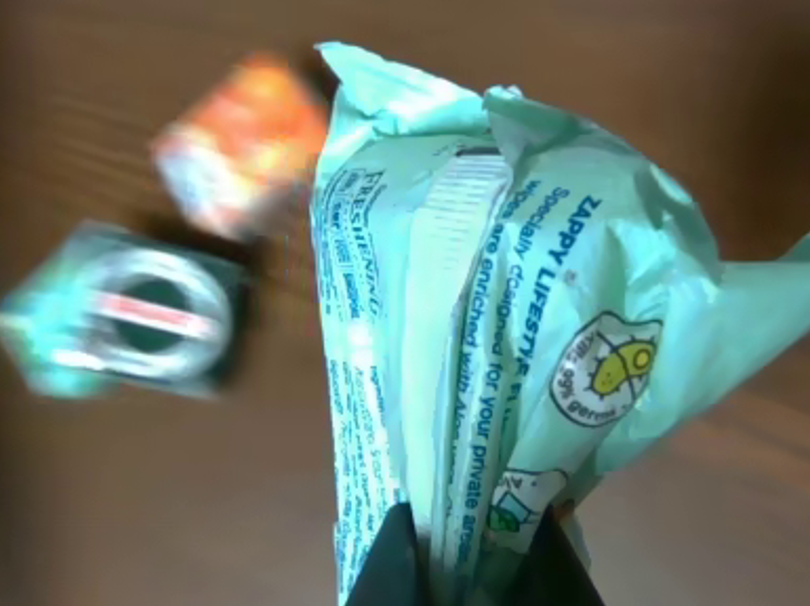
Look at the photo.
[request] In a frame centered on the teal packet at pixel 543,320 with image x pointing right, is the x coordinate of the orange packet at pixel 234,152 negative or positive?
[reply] Negative
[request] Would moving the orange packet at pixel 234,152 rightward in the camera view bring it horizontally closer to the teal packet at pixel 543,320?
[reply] Yes
